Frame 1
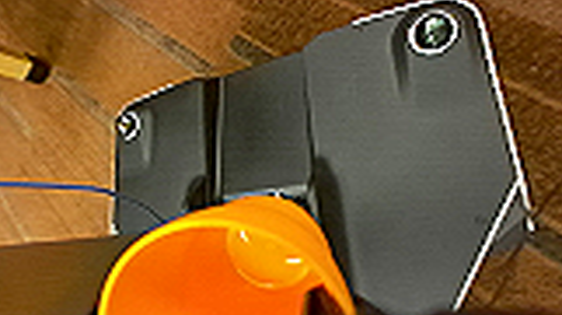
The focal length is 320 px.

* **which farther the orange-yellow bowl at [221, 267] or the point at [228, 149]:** the point at [228, 149]
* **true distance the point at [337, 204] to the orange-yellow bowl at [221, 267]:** 27.8 centimetres
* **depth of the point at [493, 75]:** 37.0 centimetres
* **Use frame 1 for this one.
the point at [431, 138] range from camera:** 39.1 centimetres
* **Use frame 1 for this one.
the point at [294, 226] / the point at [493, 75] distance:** 36.5 centimetres
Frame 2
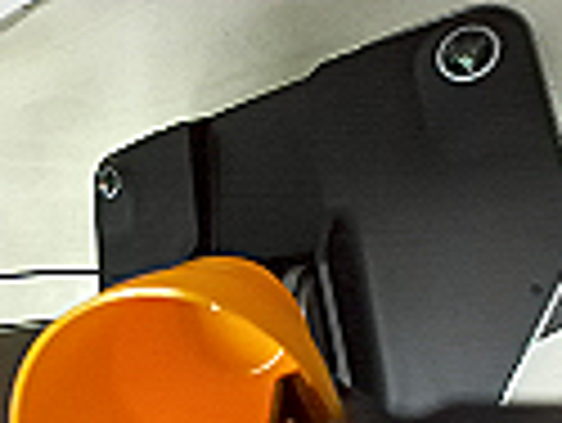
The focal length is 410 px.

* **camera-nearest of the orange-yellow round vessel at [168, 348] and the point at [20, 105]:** the orange-yellow round vessel at [168, 348]
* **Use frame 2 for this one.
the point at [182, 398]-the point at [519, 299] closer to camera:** the point at [182, 398]
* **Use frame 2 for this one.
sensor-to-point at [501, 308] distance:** 39.5 centimetres
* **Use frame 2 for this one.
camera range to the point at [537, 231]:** 38.8 centimetres
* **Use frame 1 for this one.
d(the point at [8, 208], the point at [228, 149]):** 123.4 centimetres
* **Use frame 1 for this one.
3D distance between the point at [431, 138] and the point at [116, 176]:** 55.4 centimetres
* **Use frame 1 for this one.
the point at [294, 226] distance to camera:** 12.9 centimetres
